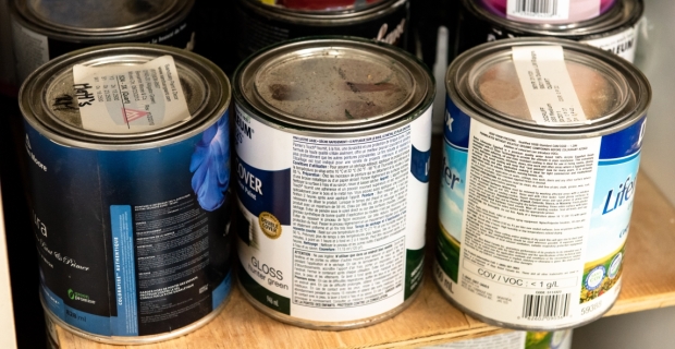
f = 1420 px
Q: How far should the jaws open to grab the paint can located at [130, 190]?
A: about 0.102 m
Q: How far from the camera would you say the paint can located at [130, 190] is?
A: about 0.703 m
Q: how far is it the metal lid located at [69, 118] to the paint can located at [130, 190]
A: about 0.050 m
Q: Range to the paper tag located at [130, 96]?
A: about 0.735 m
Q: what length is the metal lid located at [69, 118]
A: about 0.110 m
